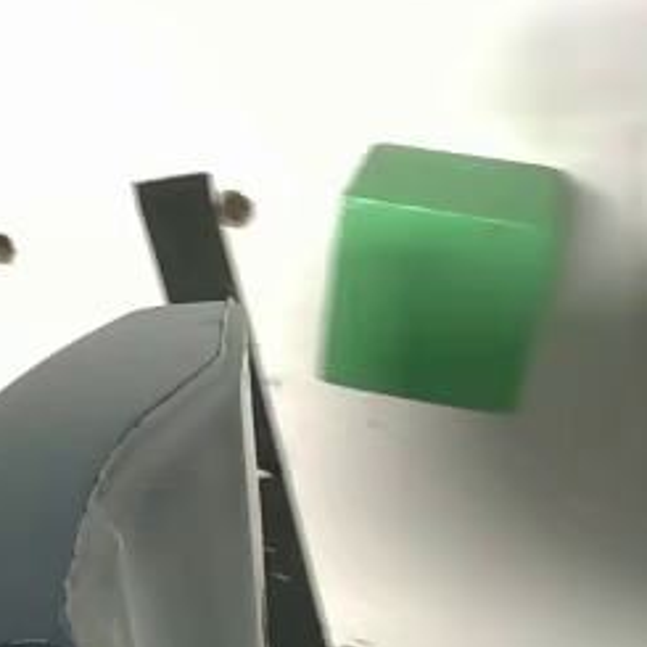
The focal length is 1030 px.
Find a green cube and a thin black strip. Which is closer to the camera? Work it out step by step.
Green cube: pixel (447, 241), depth ≈ 18.9 cm
Thin black strip: pixel (178, 207), depth ≈ 24.5 cm
Comparison: 18.9 < 24.5
Closer to the camera: green cube
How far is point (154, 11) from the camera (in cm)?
22.4
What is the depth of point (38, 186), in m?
0.252
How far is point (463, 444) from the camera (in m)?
0.254
